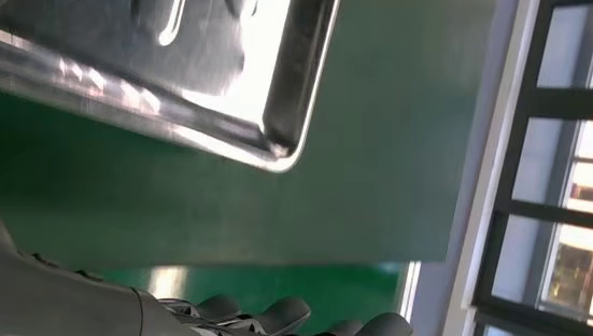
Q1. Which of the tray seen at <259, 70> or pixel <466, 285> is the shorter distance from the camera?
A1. tray seen at <259, 70>

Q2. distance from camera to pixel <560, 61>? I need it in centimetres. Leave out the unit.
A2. 287.3

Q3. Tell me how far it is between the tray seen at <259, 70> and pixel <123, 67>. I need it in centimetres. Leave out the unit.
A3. 7.8

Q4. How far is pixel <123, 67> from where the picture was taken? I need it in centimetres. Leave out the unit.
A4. 20.3

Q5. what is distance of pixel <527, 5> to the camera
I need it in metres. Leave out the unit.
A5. 2.748

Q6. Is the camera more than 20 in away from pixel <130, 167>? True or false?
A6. False.

